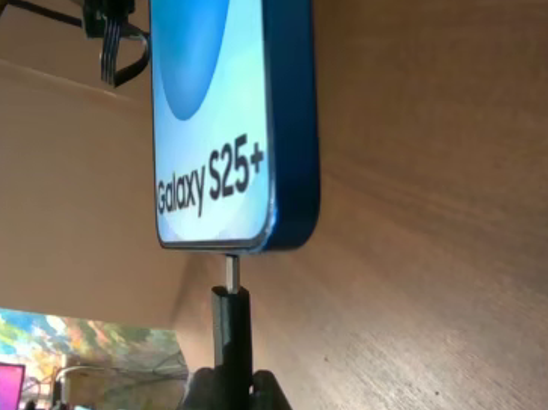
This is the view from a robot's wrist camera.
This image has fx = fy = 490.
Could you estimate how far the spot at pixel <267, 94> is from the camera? 0.067m.
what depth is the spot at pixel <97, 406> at 2.355m.
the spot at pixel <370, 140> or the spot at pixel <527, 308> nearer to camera The spot at pixel <527, 308>.
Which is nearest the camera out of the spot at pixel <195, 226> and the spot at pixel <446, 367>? The spot at pixel <195, 226>.
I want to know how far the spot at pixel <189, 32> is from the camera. 0.099m.
